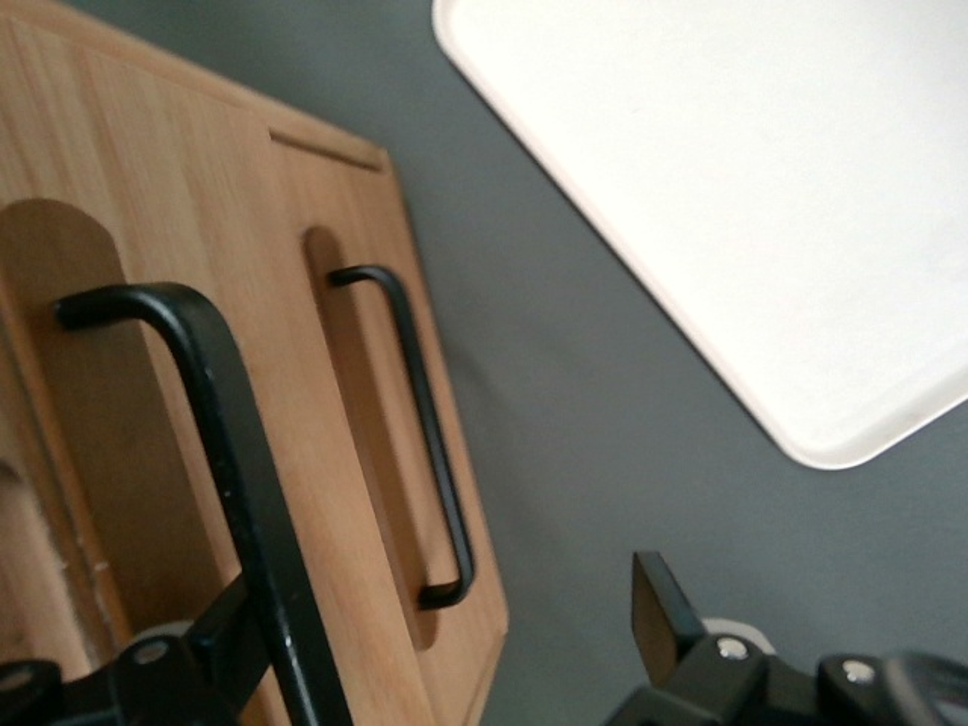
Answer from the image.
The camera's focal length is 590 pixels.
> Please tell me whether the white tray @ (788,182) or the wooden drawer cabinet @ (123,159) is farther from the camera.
white tray
